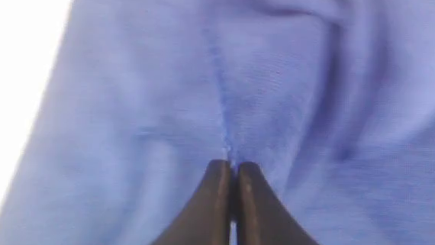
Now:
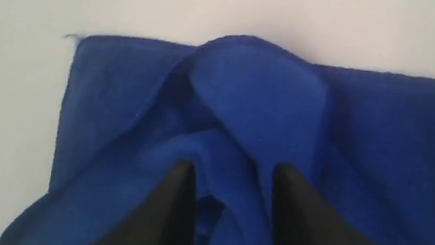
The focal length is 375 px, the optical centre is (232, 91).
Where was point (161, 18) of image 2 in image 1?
out of view
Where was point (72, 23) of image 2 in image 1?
out of view
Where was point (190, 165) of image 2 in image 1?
on the gripper
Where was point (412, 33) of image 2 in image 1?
out of view
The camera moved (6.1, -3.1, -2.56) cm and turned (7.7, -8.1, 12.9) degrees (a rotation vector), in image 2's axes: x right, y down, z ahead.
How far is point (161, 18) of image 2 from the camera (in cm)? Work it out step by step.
Match in image 1: out of view, so can't triangulate
Depth by eye ≈ 24.9 cm
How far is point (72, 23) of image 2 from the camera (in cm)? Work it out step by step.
Match in image 1: out of view, so can't triangulate
Depth by eye ≈ 27.9 cm
